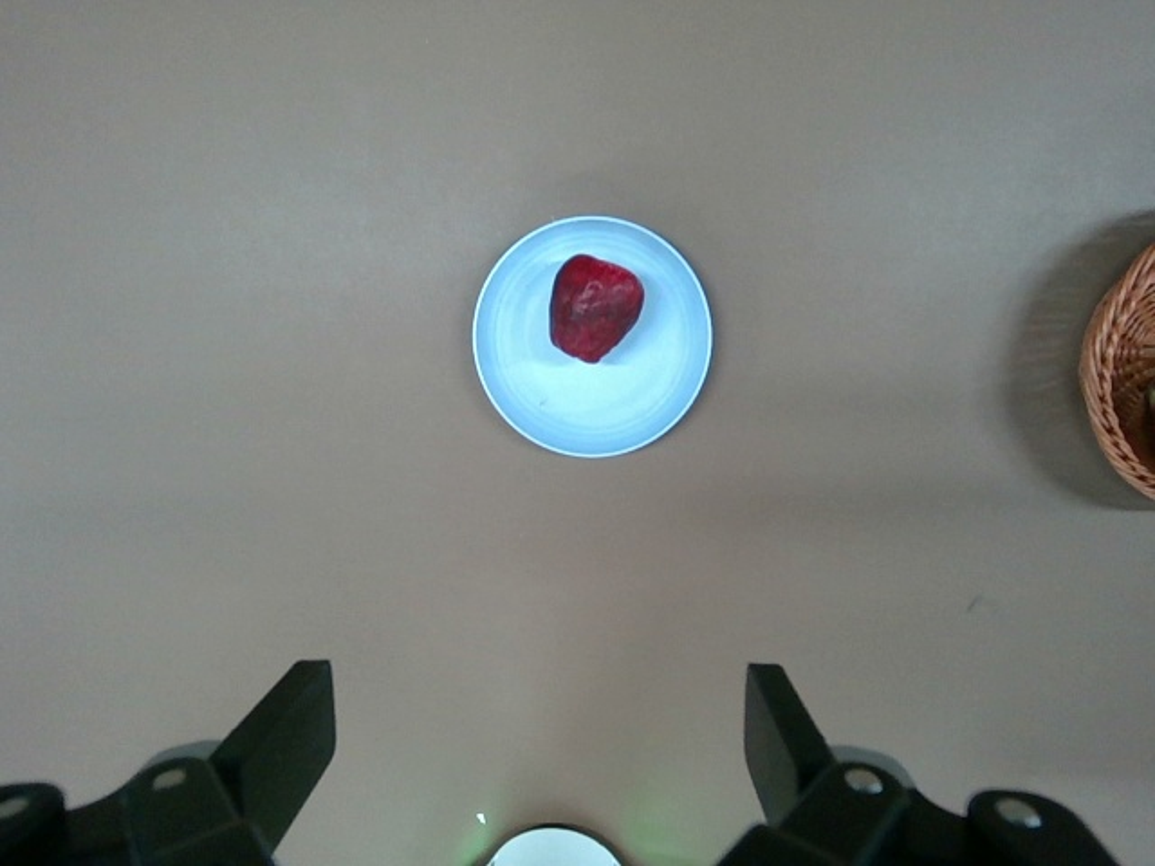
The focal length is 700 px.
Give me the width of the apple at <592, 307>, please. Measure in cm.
6.6 centimetres
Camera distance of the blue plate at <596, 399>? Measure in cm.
61.0 centimetres
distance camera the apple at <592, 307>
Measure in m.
0.532 metres
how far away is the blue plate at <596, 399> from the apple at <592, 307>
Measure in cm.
10.2 centimetres
